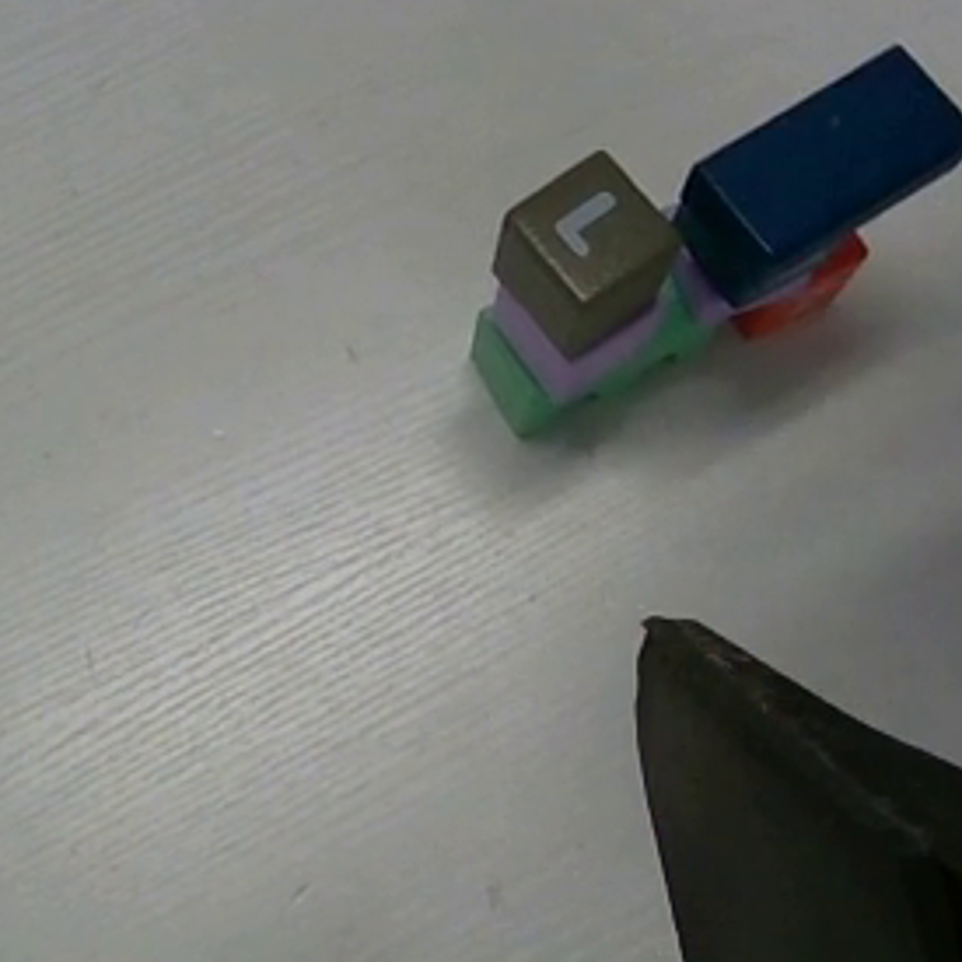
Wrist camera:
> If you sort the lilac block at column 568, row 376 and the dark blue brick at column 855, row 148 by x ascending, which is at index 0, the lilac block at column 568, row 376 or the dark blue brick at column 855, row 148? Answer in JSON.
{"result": "the lilac block"}
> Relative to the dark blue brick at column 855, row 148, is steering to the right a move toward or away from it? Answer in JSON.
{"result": "toward"}
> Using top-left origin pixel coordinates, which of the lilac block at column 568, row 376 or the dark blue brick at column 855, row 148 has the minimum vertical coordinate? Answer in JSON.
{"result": "the dark blue brick"}
